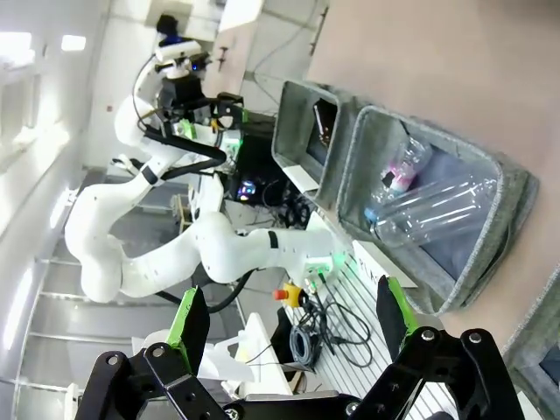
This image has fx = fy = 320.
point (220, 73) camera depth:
216.2 cm
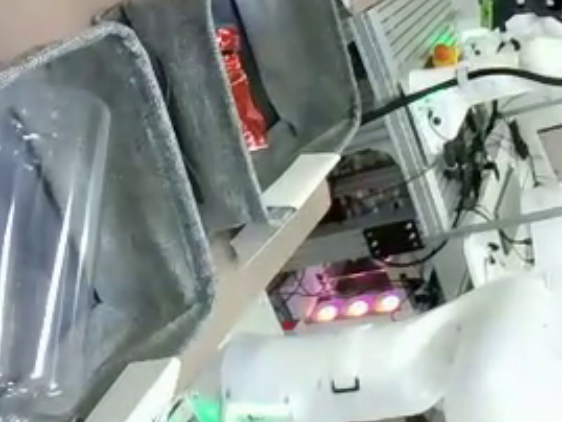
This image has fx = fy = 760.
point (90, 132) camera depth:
52.3 cm
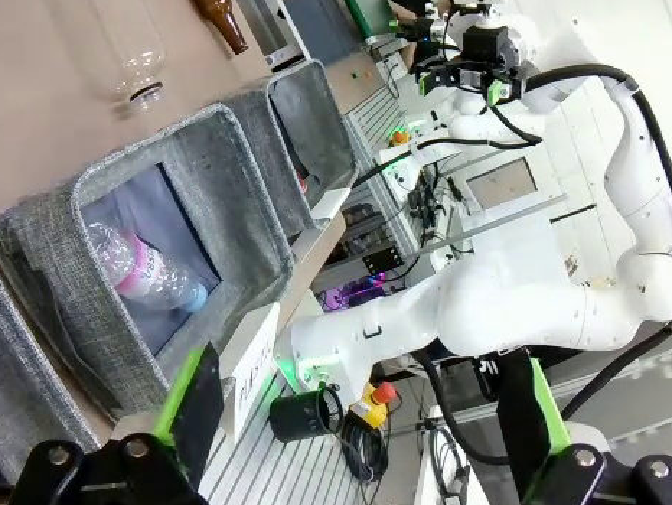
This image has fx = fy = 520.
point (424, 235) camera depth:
221.4 cm
